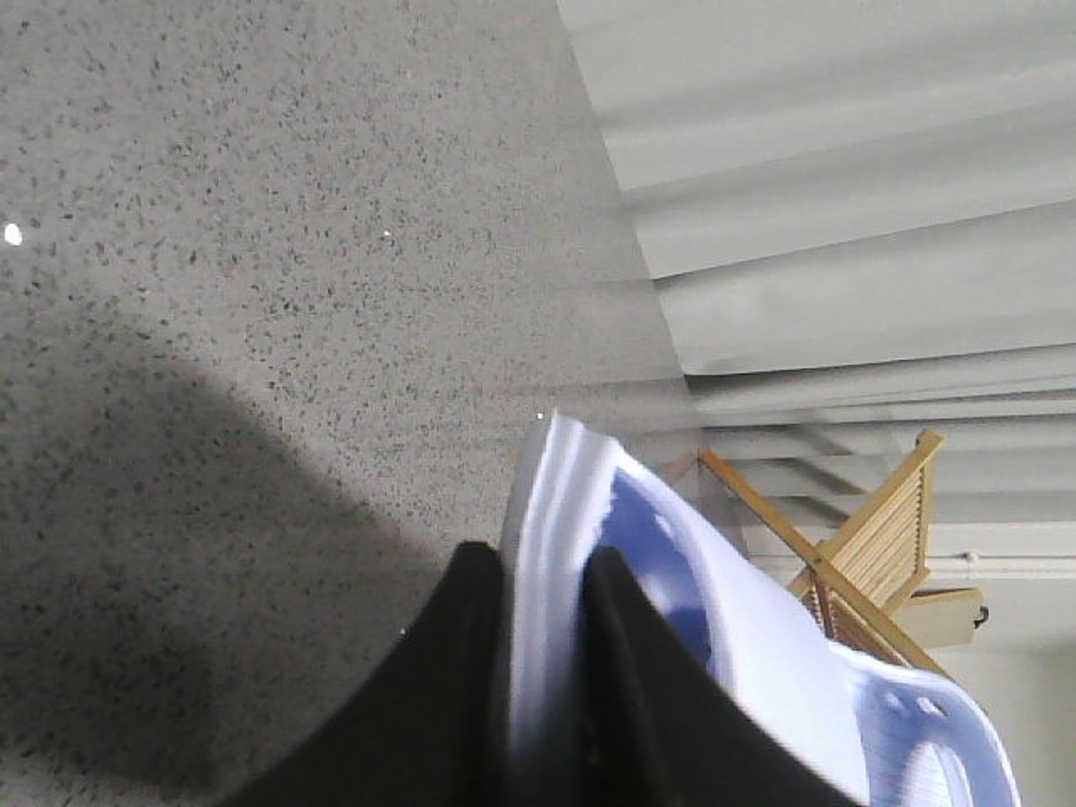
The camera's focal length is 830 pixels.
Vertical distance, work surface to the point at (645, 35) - 54 mm.
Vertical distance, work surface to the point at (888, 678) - 181 mm.
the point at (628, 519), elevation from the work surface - 137 mm.
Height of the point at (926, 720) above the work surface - 193 mm.
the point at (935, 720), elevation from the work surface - 196 mm.
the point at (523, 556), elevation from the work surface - 135 mm.
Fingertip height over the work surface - 131 mm.
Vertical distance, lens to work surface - 174 mm.
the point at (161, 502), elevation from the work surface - 0 mm.
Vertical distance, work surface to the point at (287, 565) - 0 mm.
